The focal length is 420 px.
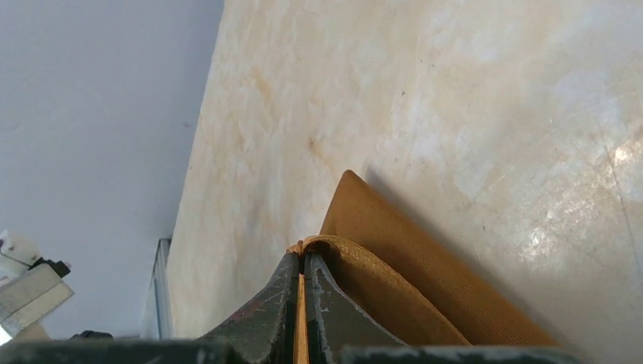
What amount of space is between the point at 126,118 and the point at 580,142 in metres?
0.48

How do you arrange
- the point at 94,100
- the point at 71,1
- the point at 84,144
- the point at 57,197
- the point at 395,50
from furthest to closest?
the point at 57,197, the point at 84,144, the point at 94,100, the point at 71,1, the point at 395,50

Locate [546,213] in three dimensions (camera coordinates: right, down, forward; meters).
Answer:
(0.055, 0.008, 0.102)

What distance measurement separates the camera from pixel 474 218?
0.12 metres

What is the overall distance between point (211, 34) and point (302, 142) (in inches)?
10.95

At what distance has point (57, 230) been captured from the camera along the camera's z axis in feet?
1.82

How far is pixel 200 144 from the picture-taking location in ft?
1.44

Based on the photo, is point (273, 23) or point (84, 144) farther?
point (84, 144)

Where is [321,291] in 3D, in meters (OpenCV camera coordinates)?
(0.000, 0.027, 0.102)

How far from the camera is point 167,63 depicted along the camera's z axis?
454 mm

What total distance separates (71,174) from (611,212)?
560mm

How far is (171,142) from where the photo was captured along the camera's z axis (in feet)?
1.71

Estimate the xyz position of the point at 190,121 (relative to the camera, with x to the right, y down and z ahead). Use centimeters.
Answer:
(-16.0, -7.4, 50.8)

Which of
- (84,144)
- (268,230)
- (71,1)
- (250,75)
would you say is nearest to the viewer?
(268,230)

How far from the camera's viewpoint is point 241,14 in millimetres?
340

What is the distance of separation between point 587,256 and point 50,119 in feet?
1.70

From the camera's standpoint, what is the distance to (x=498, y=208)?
0.374ft

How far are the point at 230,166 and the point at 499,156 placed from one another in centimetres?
25.5

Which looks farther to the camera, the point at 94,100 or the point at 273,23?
the point at 94,100

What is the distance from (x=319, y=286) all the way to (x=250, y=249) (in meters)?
0.19

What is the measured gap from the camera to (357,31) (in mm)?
185

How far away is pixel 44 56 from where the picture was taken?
16.12 inches

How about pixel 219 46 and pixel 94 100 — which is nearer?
pixel 219 46
